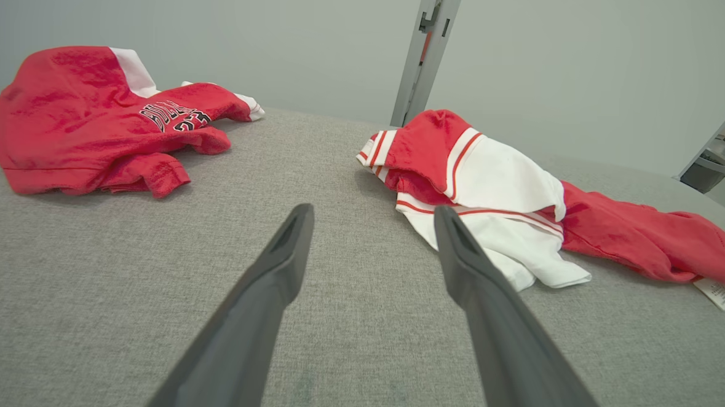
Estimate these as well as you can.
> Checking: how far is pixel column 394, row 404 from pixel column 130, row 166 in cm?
23.9 centimeters
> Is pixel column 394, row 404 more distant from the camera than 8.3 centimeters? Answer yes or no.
yes
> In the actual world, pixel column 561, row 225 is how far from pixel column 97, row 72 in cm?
47.7 centimeters
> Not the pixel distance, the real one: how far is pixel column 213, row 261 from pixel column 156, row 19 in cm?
61.3 centimeters
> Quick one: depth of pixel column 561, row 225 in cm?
27.0 centimeters
